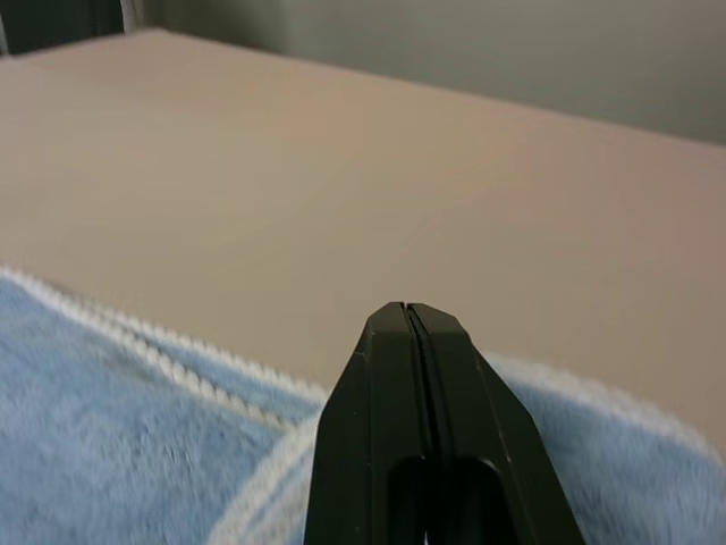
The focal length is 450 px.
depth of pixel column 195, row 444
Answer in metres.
Approx. 0.124 meters
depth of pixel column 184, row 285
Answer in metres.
Approx. 0.192 meters
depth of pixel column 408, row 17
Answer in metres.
Approx. 0.825 meters
